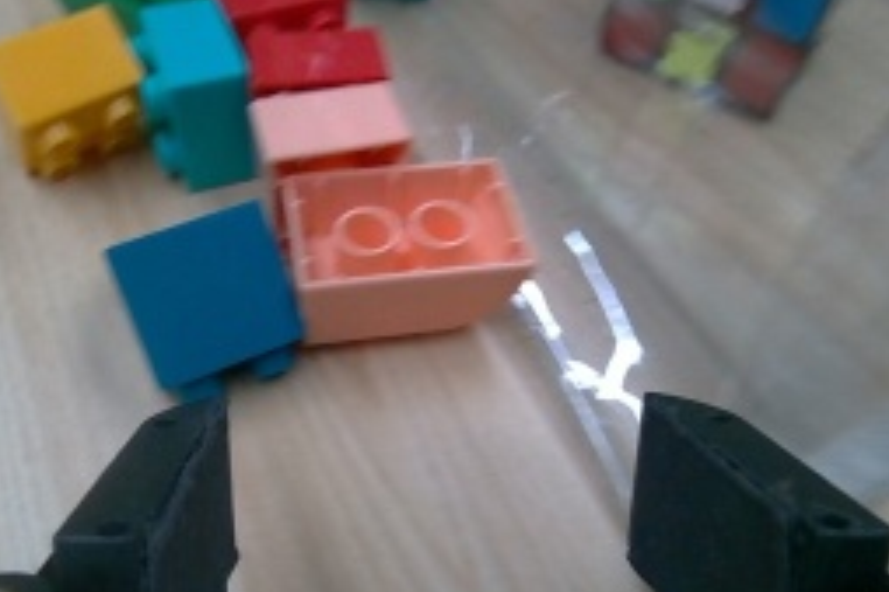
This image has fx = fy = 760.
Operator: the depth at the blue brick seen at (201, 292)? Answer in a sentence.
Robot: The camera sees the blue brick seen at (201, 292) at a depth of 14.8 cm.
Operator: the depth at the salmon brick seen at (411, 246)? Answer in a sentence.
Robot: The camera sees the salmon brick seen at (411, 246) at a depth of 16.0 cm.
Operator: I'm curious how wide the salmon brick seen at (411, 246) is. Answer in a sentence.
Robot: To grasp the salmon brick seen at (411, 246), the gripper must open about 3.5 cm.
